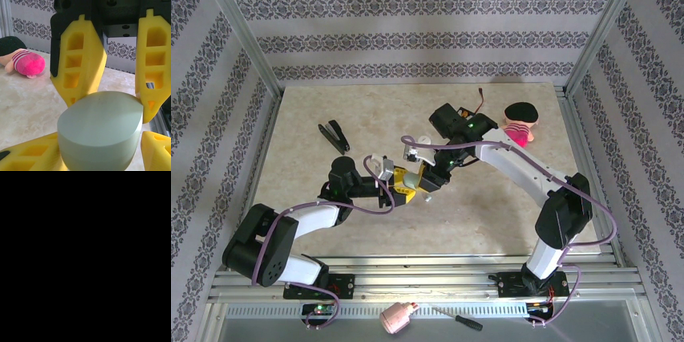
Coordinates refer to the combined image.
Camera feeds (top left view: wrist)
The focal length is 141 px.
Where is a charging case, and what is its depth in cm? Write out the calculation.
Location: (101, 130)
Endpoints: (57, 131), (140, 131)
Apparent span = 140 - 57 = 83 px
Real span ≈ 3.9 cm
Distance = focal length · real span / apparent span = 141 · 3.9 / 83 = 6.6 cm
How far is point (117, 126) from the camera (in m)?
0.06
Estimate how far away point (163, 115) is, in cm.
42.5
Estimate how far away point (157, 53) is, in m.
0.08
